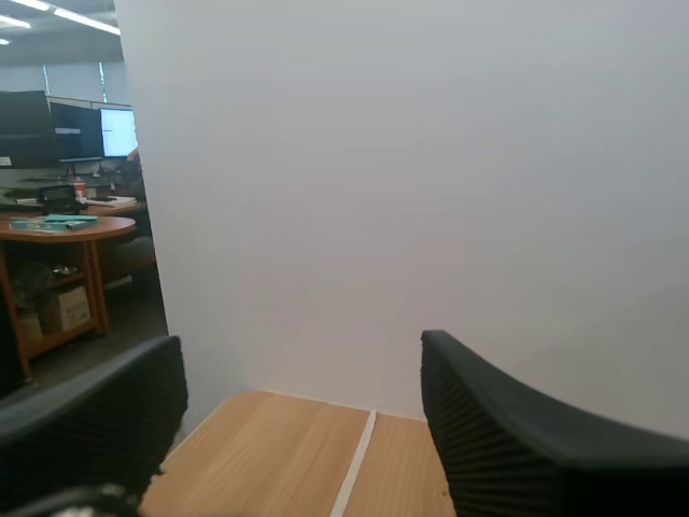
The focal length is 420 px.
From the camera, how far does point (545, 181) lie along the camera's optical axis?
17.69 inches

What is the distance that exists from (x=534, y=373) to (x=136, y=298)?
9.966ft

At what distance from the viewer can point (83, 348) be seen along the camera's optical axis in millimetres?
2225

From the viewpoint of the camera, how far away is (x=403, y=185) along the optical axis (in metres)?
0.490

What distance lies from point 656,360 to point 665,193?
188mm

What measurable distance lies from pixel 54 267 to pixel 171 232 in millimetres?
2135

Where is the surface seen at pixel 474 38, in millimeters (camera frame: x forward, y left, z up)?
(427, -125, 226)

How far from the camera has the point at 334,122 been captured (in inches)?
19.30

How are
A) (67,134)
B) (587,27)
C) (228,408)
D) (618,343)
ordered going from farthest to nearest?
(67,134) → (228,408) → (618,343) → (587,27)

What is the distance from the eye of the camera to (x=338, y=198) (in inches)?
20.33

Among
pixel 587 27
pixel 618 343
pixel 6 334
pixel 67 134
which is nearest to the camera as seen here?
pixel 587 27

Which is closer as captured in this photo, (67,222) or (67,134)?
(67,222)

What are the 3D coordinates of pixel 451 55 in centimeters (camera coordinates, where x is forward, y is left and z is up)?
(43.8, -10.4, 21.2)

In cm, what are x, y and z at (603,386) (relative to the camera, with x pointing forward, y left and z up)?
(49.0, -29.7, -15.2)

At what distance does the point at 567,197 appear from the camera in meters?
0.448

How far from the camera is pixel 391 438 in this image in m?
0.533

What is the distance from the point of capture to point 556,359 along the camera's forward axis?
498mm

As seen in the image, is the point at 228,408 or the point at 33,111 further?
the point at 33,111

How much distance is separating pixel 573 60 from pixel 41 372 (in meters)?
2.432

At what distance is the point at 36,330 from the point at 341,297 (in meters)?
2.178

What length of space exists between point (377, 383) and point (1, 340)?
1.948 meters

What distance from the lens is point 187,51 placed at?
0.512 meters

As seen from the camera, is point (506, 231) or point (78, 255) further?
point (78, 255)
